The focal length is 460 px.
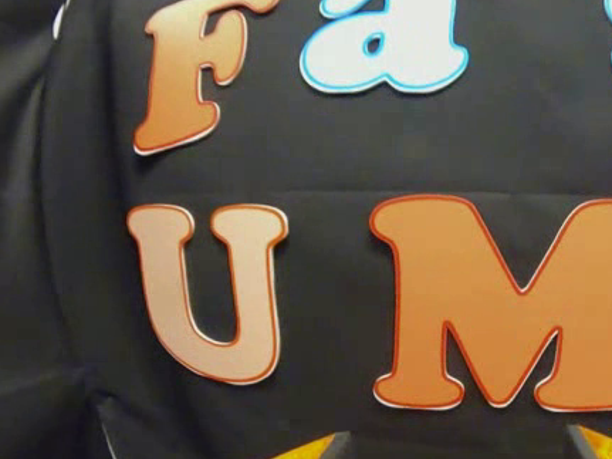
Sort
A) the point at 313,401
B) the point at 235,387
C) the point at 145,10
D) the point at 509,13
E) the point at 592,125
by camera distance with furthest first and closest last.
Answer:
the point at 145,10, the point at 235,387, the point at 313,401, the point at 509,13, the point at 592,125

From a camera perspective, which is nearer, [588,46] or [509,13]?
[588,46]

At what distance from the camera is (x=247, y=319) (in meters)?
0.645

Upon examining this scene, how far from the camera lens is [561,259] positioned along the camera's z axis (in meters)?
0.467

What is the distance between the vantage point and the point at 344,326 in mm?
579

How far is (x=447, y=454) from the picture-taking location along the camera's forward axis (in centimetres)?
52.6

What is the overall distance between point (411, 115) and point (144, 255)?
49.6 centimetres

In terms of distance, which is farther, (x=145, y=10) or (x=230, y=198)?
(x=145, y=10)

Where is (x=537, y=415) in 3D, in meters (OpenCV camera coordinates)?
(0.280, 0.275, 0.479)

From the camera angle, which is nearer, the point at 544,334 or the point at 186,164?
the point at 544,334

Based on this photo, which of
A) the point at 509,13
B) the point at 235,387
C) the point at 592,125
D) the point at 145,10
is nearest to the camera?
the point at 592,125

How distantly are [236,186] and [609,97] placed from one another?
0.520 meters

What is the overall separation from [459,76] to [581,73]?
0.160 metres

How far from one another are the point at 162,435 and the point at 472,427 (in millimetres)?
633

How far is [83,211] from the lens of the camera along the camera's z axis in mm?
804

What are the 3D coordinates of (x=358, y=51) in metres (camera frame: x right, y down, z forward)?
(0.057, -0.276, 0.580)

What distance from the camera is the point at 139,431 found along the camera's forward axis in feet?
2.707

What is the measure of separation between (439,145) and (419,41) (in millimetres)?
171

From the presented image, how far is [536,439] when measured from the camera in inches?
18.82

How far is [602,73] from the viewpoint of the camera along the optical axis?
45.2 cm

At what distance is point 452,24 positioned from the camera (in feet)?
1.747

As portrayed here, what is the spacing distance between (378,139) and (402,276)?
0.649 feet

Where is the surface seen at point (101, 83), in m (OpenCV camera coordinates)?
(-0.427, -0.316, 0.798)
